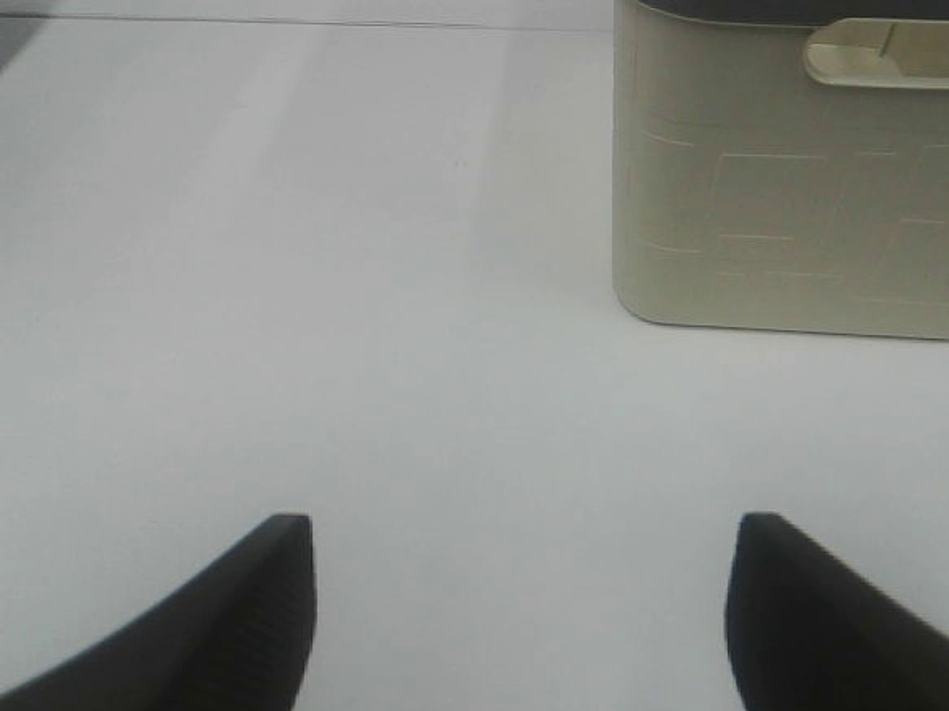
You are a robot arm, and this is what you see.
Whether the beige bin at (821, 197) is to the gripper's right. yes
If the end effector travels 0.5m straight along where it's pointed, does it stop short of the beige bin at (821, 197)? no
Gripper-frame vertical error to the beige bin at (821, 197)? up 0.009m
